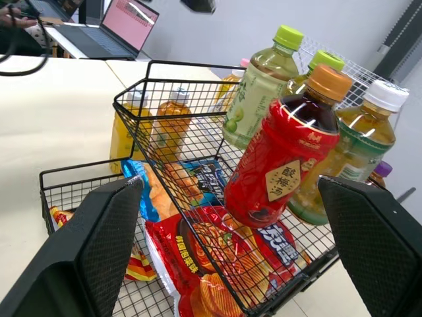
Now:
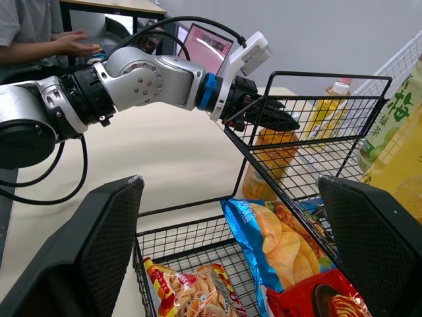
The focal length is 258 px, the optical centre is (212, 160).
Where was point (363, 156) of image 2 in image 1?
[221, 126]
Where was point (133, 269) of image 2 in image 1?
[39, 215]
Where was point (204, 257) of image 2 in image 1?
hidden
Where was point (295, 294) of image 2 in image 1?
[167, 224]
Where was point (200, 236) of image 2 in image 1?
hidden
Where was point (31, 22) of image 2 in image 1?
out of view
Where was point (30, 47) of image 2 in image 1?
out of view
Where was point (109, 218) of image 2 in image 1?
on the gripper
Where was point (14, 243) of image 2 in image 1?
out of view
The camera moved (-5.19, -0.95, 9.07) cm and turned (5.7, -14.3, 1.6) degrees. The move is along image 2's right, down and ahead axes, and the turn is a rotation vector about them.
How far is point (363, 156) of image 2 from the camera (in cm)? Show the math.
In image 1: (221, 126)
Lens distortion: small
With the camera's turn undone = (221, 126) rotated by (-5.7, 14.3, -1.6) degrees = (286, 150)
Shift in x = 286 - 363 = -77 px
Pixels from centre = 286 - 212 = 74 px
Depth = (focal length * move right - pixels from centre * move ahead) / shift = (258 * (-5.19) - 74 * 9.07) / (-77) = (-1339.02 - 671.18) / (-77) = -2010.2 / (-77) = 26.1 cm
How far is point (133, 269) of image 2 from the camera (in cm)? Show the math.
In image 1: (39, 215)
Lens distortion: small
With the camera's turn undone = (39, 215) rotated by (-5.7, 14.3, -1.6) degrees = (119, 238)
Shift in y = 238 - 269 = -31 px
Pixels from centre = 238 - 160 = 78 px
Depth = (focal length * move down - pixels from centre * move ahead) / shift = (258 * (-0.95) - 78 * 9.07) / (-31) = (-245.1 - 707.46) / (-31) = -952.56 / (-31) = 30.7 cm
